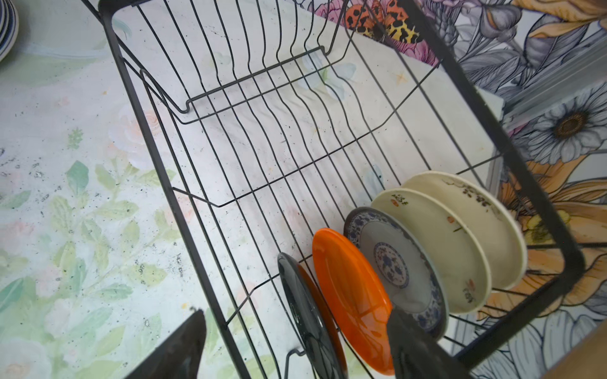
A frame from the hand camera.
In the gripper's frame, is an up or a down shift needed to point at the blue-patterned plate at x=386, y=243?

down

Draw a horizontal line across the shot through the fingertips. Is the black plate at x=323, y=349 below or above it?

below

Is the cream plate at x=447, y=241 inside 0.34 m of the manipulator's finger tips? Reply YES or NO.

YES

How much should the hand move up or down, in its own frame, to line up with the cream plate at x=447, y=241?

down by 0.044 m

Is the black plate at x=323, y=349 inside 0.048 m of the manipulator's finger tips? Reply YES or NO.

NO

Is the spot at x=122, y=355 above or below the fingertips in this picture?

below

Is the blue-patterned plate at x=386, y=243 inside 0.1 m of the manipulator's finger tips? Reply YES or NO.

NO

